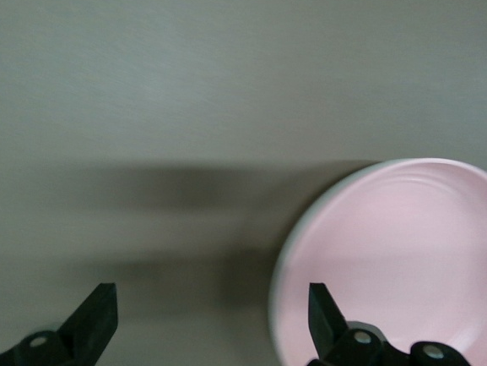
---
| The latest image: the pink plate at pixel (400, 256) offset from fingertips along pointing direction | 81 mm |
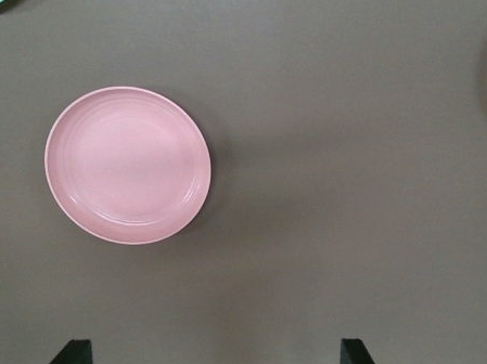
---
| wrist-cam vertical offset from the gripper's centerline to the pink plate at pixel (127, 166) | 60 mm up |
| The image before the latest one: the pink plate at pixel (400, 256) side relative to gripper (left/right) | right |
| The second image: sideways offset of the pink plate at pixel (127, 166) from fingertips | 137 mm left |
